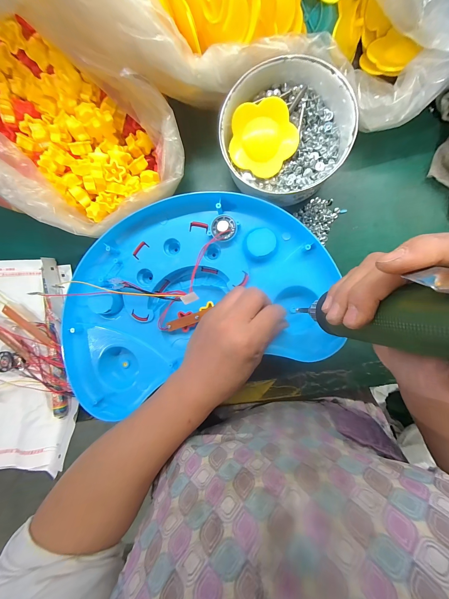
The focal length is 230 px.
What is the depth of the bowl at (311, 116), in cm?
26.7
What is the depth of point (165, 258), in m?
0.259
